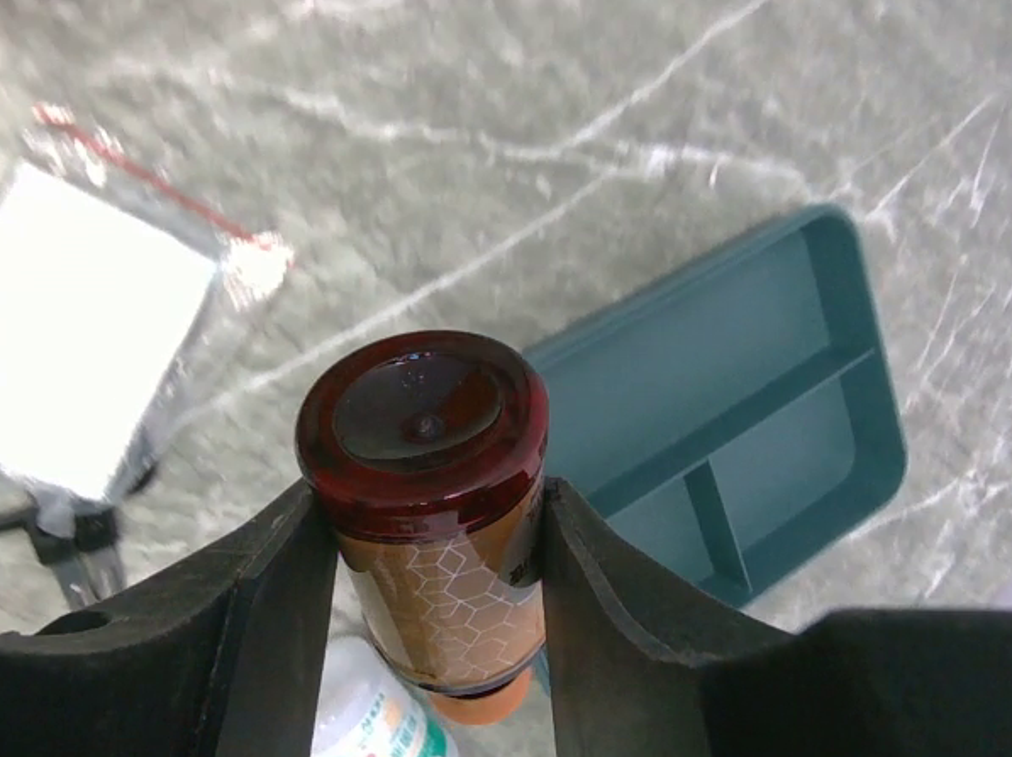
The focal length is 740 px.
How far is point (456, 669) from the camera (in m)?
0.147
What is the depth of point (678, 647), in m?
0.065
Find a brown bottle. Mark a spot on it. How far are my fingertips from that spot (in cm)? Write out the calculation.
Where the fingertips would meet: pixel (439, 488), depth ≈ 14.9 cm
Brown bottle: pixel (421, 434), depth ≈ 12.4 cm
Forward = object depth - fingertip depth = 12.4 - 14.9 = -2.5 cm
Right of the fingertips ≈ -0.2 cm
Down from the fingertips ≈ -1.2 cm
Straight-line distance = √(forward² + right² + down²) = √((-2.5)² + (-0.2)² + (-1.2)²) = 2.8 cm
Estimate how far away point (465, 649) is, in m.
0.142
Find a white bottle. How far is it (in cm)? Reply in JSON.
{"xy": [382, 754], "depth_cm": 25.9}
